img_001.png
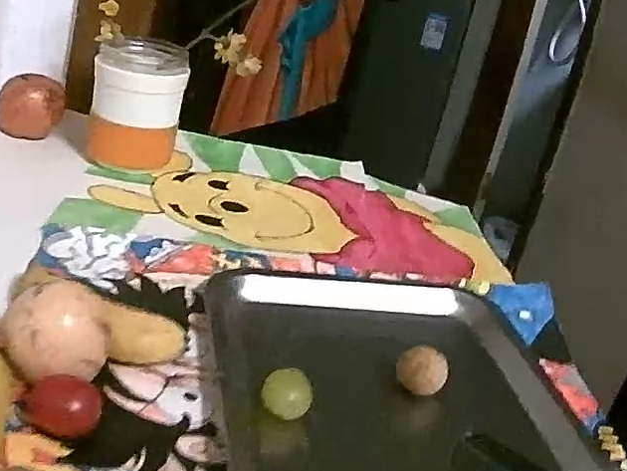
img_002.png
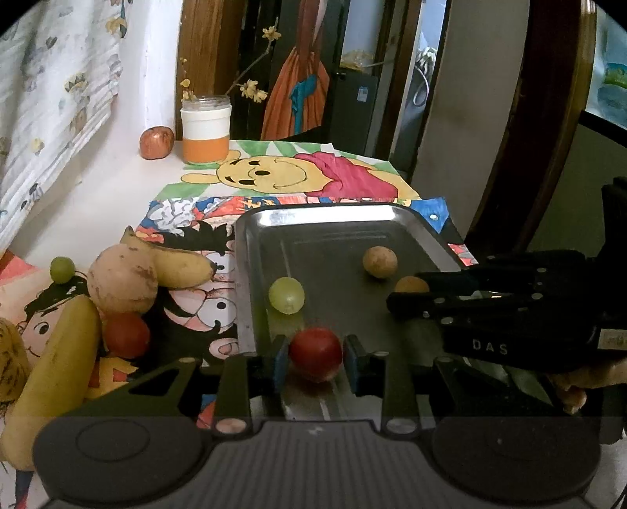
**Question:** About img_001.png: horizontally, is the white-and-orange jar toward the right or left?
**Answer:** Left

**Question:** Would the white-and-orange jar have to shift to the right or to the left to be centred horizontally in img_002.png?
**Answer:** Right

